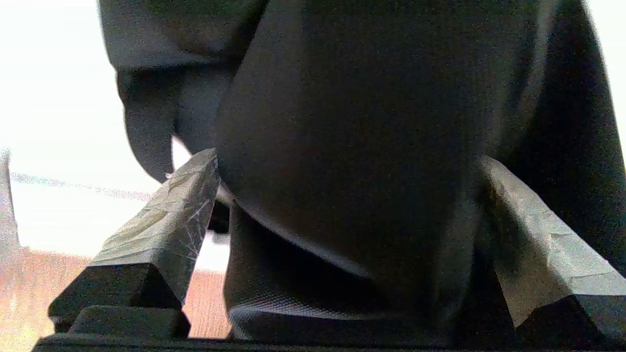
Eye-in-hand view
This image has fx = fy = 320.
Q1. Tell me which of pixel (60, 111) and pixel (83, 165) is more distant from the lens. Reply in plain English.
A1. Measured from the camera, the farther of pixel (60, 111) and pixel (83, 165) is pixel (83, 165).

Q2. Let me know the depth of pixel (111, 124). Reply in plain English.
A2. From where the picture was taken, pixel (111, 124) is about 0.223 meters away.

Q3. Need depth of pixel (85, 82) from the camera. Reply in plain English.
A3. The estimated depth of pixel (85, 82) from the camera is 0.199 meters.

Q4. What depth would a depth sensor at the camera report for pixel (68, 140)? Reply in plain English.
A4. The scene depth at pixel (68, 140) is 0.208 meters.

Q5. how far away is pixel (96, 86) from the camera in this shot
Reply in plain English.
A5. Relative to the camera, pixel (96, 86) sits at a depth of 0.206 meters.

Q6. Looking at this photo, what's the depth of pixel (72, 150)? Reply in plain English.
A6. Pixel (72, 150) is at a depth of 0.214 meters.

